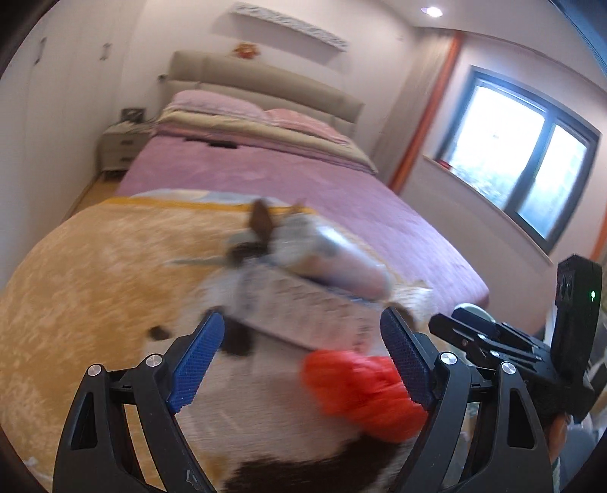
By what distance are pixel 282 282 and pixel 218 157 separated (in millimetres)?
1078

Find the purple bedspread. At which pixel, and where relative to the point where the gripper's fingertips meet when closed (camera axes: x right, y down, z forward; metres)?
(303, 182), offset (-0.002, -0.374, 0.995)

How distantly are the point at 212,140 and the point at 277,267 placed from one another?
1330 millimetres

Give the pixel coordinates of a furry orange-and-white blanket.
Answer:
(76,273)

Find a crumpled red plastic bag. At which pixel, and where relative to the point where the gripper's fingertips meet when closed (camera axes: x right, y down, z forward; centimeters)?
(356, 394), offset (3.8, 6.9, 1.1)

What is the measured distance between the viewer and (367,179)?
170.2cm

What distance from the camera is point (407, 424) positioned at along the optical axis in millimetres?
123

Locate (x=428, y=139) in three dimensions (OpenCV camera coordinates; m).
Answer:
(1.316, -1.179, 2.024)

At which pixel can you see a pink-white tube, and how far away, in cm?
[341, 261], 18.7 cm

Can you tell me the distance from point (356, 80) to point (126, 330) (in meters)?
2.76

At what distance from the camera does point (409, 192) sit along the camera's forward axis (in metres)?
2.26

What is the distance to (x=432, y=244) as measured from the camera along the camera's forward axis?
1.14 meters

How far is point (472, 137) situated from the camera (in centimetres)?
166.6

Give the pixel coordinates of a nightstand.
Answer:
[117, 144]

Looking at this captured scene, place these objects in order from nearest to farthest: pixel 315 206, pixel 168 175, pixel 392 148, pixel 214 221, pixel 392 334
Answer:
pixel 392 334 < pixel 214 221 < pixel 168 175 < pixel 315 206 < pixel 392 148

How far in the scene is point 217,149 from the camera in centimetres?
113.5

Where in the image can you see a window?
(523, 159)

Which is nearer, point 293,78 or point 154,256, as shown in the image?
point 154,256

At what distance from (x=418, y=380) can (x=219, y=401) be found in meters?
0.15

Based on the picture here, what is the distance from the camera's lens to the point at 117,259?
18.8cm

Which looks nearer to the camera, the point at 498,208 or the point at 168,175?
the point at 168,175

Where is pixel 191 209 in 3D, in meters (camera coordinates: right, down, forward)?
(-0.160, -0.058, 0.301)

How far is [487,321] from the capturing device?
172 mm
